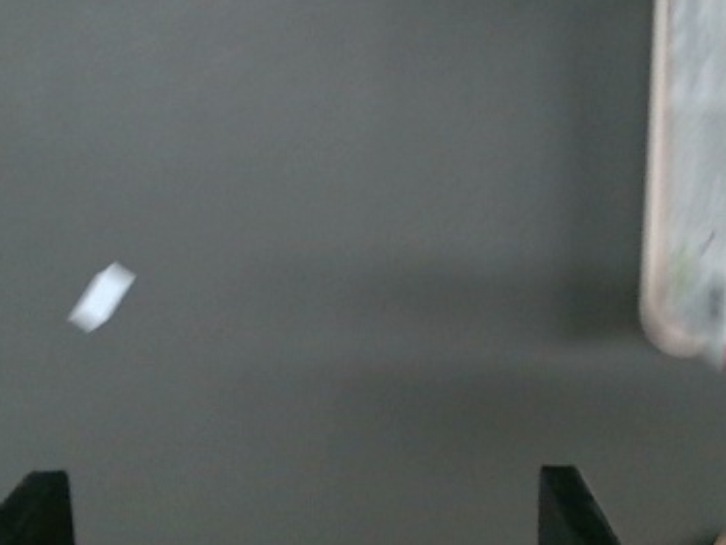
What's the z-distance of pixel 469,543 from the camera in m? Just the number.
0.566
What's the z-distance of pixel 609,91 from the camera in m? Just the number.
0.508
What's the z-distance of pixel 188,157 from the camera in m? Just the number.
0.504
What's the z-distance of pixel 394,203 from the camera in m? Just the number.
0.516
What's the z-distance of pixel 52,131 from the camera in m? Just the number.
0.496
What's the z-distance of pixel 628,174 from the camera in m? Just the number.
0.520
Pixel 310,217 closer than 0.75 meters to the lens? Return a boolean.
True
